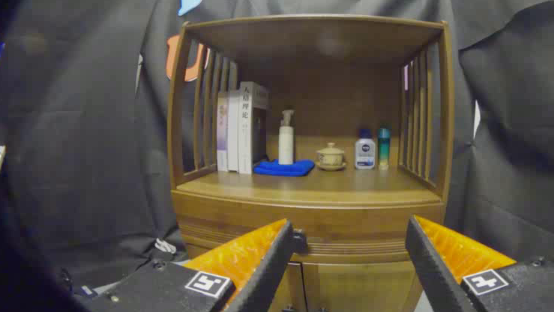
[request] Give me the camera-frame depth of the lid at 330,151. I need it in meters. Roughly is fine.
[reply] roughly 0.67 meters
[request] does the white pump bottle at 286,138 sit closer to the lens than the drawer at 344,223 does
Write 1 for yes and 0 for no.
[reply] 0
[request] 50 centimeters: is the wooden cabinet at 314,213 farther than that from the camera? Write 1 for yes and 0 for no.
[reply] 0
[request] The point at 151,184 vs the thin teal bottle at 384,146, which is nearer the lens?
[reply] the thin teal bottle at 384,146
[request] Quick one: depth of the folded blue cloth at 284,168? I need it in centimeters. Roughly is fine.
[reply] roughly 64 centimeters
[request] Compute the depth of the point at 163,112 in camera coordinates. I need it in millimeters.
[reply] roughly 1139 millimeters
